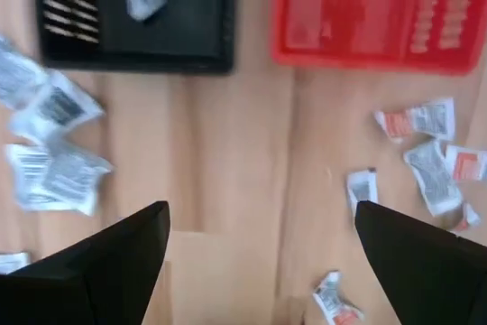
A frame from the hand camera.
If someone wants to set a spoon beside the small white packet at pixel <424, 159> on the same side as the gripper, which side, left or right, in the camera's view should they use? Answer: left
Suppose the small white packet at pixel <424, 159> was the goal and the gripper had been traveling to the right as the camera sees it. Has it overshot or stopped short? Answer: stopped short
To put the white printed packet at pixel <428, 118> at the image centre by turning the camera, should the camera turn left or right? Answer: right
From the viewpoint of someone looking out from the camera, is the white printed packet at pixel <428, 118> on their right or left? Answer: right
